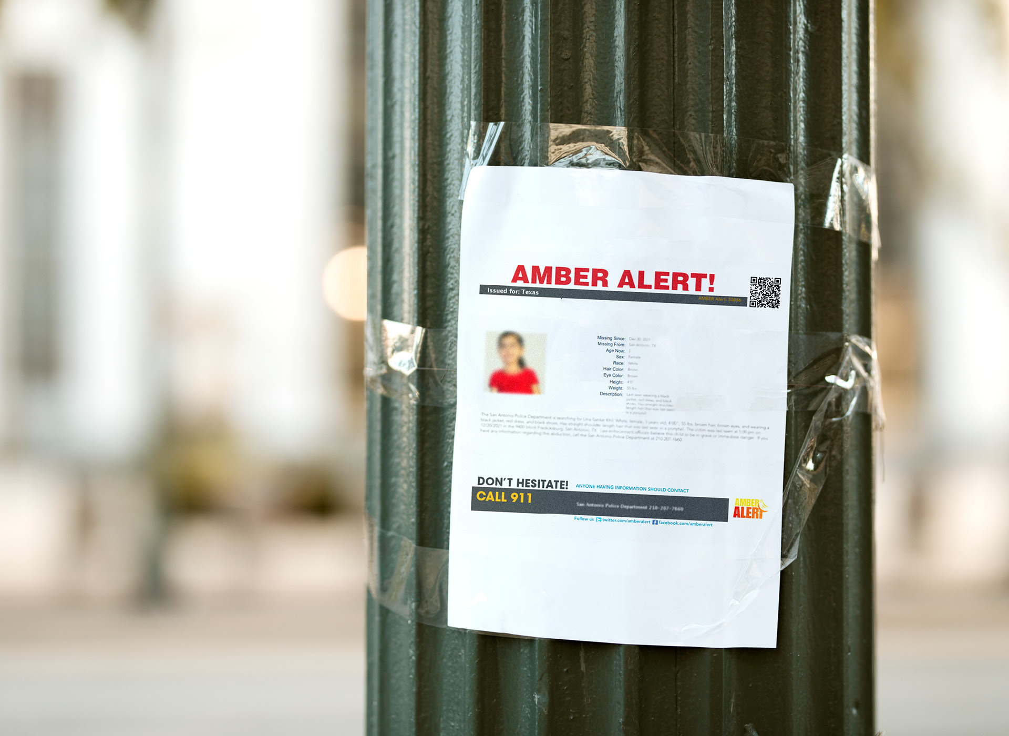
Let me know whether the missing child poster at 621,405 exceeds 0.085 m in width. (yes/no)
yes
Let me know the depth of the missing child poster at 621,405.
0.819 m
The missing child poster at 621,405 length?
0.279 m
